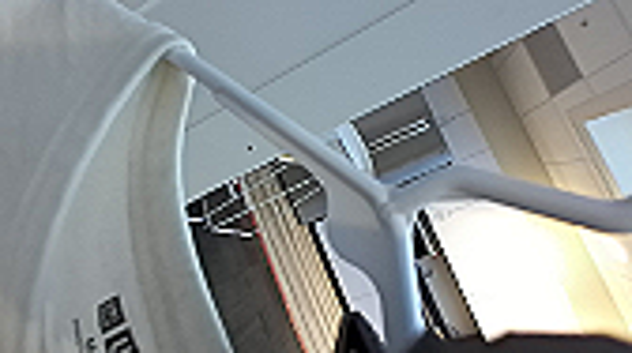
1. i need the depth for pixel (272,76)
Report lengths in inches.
18.1
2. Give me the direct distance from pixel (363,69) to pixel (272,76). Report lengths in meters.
0.122
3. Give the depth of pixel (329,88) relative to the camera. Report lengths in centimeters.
45.9
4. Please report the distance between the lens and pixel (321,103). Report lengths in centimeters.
46.4
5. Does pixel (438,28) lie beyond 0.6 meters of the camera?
No.
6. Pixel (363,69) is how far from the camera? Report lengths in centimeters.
45.0
